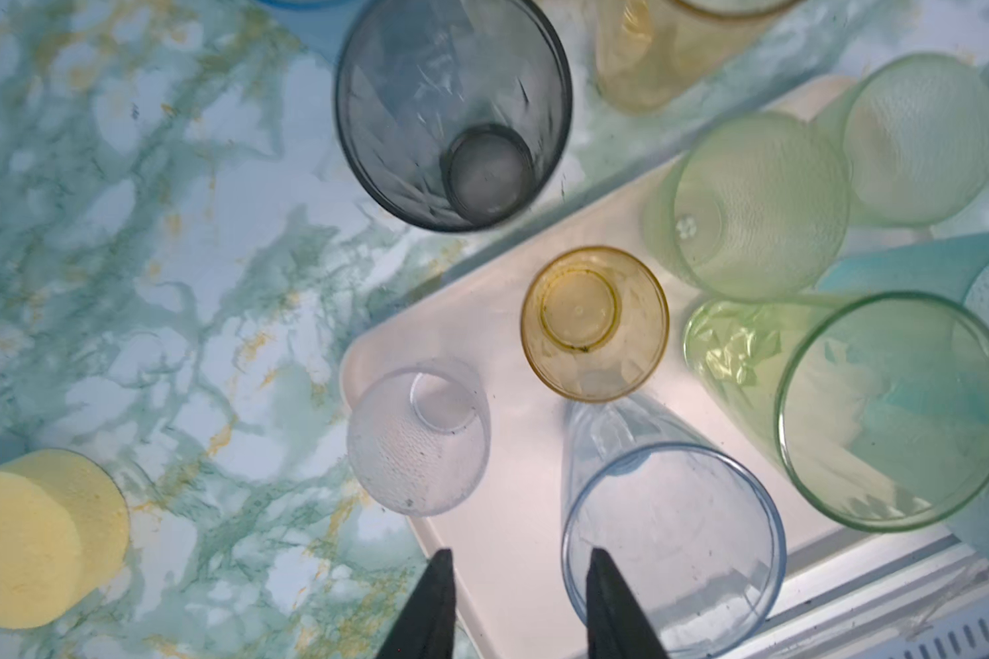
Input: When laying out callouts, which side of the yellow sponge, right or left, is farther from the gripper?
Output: left
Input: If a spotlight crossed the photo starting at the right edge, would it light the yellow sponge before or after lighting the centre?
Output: after
